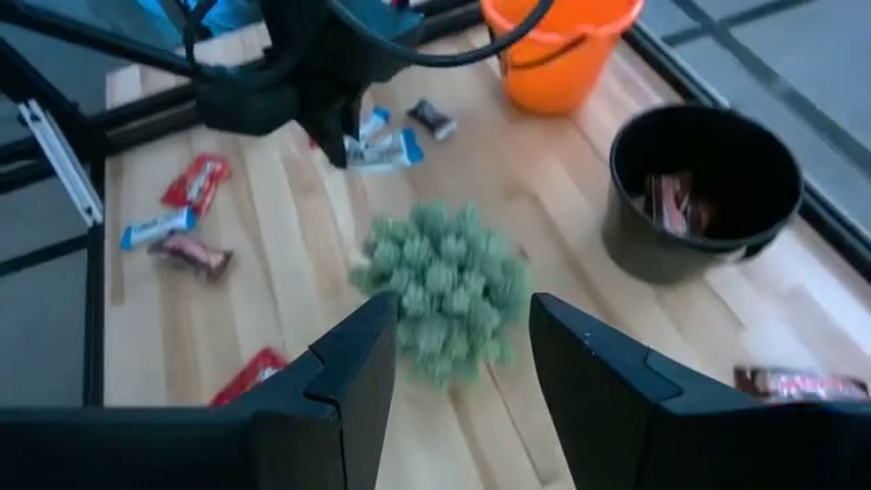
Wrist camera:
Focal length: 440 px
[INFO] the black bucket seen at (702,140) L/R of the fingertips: right
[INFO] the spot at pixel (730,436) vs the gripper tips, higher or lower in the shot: lower
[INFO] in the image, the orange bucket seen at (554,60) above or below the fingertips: above
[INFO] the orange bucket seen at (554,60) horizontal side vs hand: right
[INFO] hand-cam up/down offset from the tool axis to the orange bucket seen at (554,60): up 0.07 m
